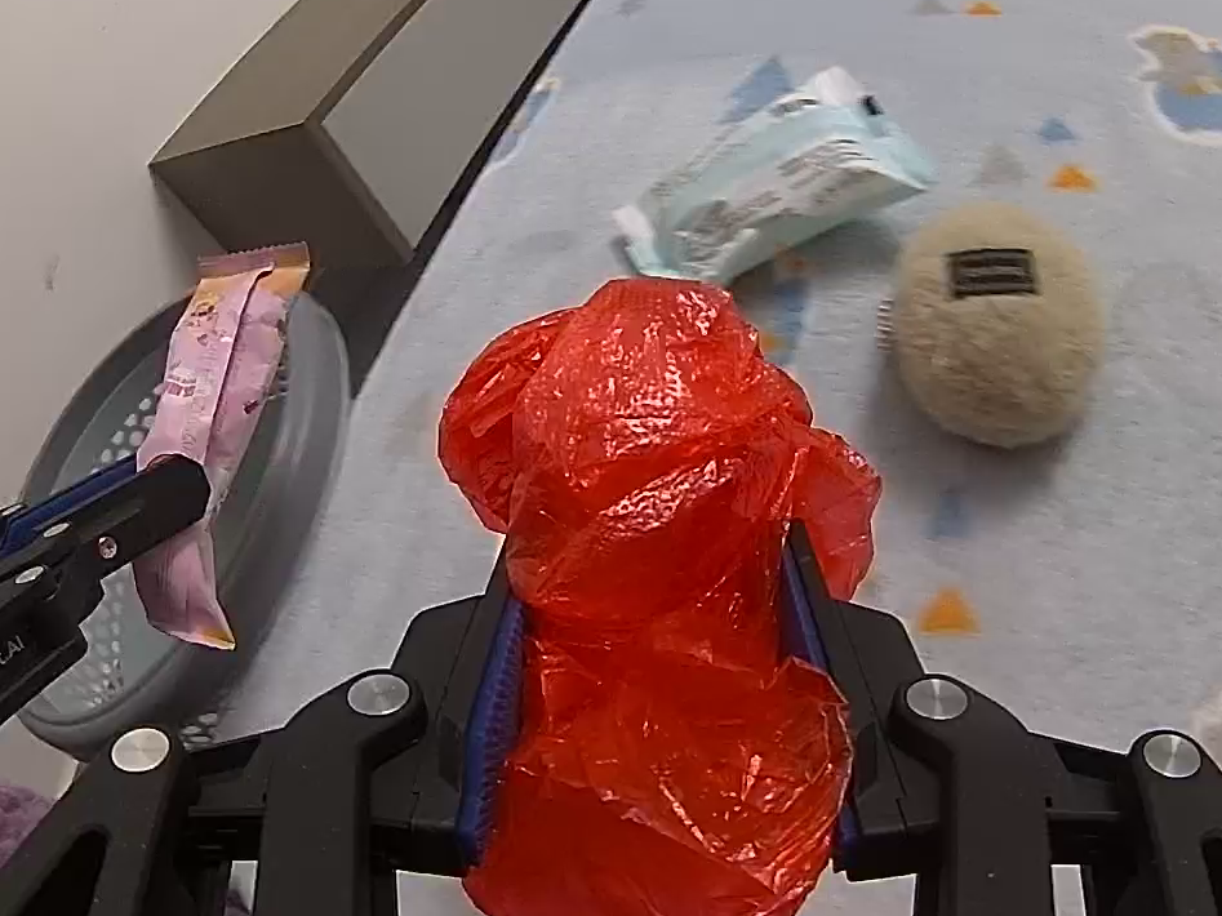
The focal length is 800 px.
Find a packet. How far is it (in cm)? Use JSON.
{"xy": [781, 190], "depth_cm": 26.3}
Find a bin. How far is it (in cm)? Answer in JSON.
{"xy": [290, 416], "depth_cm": 29.5}
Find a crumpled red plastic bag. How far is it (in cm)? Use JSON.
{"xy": [652, 519], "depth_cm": 9.8}
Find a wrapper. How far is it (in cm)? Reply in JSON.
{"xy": [220, 390], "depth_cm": 19.8}
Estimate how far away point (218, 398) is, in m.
0.198
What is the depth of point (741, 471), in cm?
10.4
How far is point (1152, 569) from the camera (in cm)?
17.9
